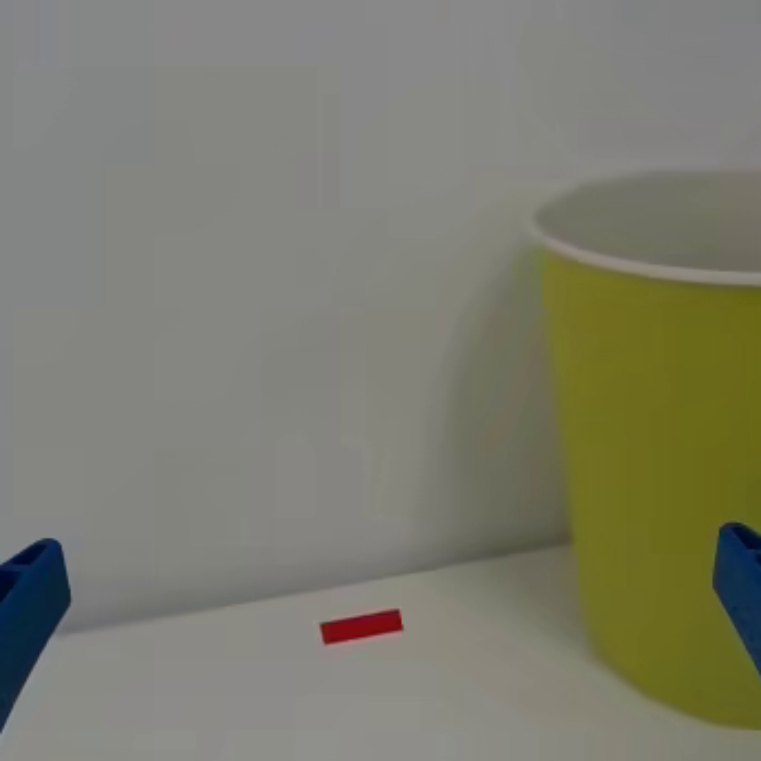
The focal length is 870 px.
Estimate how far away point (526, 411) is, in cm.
51.8
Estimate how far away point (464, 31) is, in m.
0.442
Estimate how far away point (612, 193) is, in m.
0.472
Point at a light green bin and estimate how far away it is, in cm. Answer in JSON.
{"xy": [757, 484], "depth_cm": 34.6}
